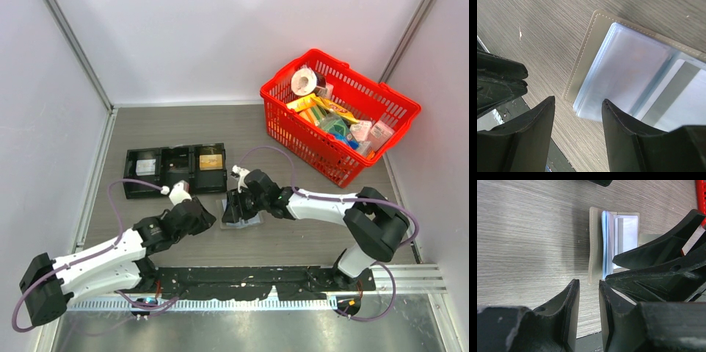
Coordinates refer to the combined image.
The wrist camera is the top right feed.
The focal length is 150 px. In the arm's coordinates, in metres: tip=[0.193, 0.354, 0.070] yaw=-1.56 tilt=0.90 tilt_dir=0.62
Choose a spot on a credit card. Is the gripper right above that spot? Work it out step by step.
Credit card: at (690, 102)
Spot straight below the gripper: (581, 99)
Gap right in the picture ≈ 0.089 m
Gap up in the picture ≈ 0.005 m
Picture right, in the arm's axes = (cos(yaw), sin(yaw)) = (cos(-1.56), sin(-1.56)) = (0.011, -1.000)
Picture up, in the arm's axes = (-sin(yaw), cos(yaw)) = (1.000, 0.011)
Move = gap right · picture right + gap up · picture up = 0.089 · (0.011, -1.000) + 0.005 · (1.000, 0.011) = (0.006, -0.089) m
New position = tip + move = (0.193, 0.354) + (0.006, -0.089) = (0.199, 0.265) m
Length of the move = √(0.006² + (-0.089)²) = 0.089 m
Lined up (within 0.02 m)? 0.089 ≥ 0.02, so no
